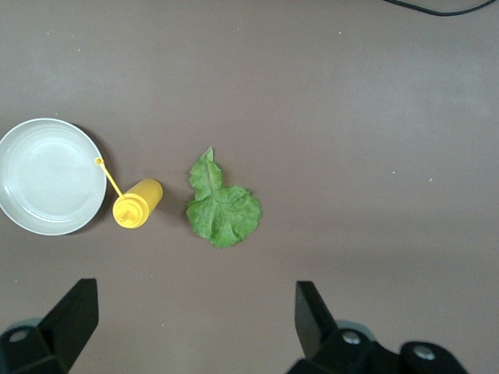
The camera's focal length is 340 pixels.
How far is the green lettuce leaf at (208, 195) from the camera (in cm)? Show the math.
Physical size: about 14.1 cm
Edges: (189, 174), (244, 236)
Size in pixels = sqrt((244 - 189)^2 + (236 - 174)^2) = 83 px
Distance = focal length * physical size / size in pixels = 340 * 14.1 / 83 = 57.8 cm
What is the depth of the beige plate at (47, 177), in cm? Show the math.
Physical size: about 19.8 cm
Edges: (32, 119), (62, 234)
Size in pixels = sqrt((62 - 32)^2 + (234 - 119)^2) = 119 px
Distance = focal length * physical size / size in pixels = 340 * 19.8 / 119 = 56.6 cm
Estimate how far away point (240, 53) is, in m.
0.549
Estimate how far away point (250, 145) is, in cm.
56.3
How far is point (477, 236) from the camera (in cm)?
56.6
